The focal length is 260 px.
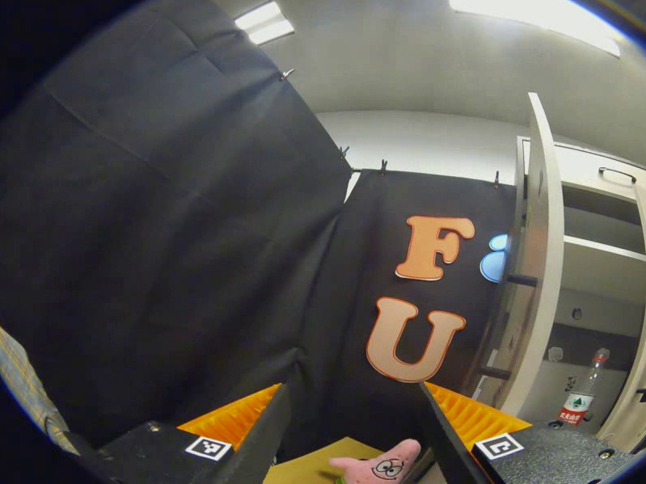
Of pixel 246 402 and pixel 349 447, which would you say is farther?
pixel 349 447

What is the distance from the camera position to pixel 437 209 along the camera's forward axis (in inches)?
37.76

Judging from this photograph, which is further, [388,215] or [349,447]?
[388,215]

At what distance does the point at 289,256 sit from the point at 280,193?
23.4cm

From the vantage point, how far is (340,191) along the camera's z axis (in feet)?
3.667

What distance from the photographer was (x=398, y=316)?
82.8 cm

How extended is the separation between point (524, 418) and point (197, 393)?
90.0 cm

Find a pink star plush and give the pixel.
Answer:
[377,472]

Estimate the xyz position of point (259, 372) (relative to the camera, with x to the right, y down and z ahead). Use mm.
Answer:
(-222, 471, 726)

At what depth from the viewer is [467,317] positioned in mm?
709

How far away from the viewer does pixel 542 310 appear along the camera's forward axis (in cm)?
13.0

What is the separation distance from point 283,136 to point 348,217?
480mm

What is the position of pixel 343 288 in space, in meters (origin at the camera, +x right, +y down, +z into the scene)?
(0.074, 0.195, 0.947)

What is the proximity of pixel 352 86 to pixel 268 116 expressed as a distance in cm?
152.3

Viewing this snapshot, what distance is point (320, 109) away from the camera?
2193mm

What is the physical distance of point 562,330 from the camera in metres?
0.427

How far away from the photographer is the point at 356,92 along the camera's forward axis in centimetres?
181.3

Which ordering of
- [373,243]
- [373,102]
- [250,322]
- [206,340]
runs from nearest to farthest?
[206,340] → [250,322] → [373,243] → [373,102]

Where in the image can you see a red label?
(572, 415)
